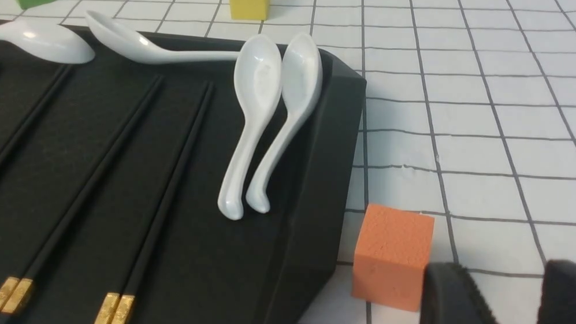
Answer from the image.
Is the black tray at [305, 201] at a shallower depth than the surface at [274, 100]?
yes
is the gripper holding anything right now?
no, it looks empty
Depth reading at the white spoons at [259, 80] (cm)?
39.4
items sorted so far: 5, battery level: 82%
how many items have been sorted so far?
5 items
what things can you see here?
a black tray with white spoons and black chopsticks in it, plus an orange block, a yellow block and a bit of something green on a white tiled surface.
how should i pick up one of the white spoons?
grip it gently by the handle and lift it slowly so it doesn't slip or knock the spoon next to it.
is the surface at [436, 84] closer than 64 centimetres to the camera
yes
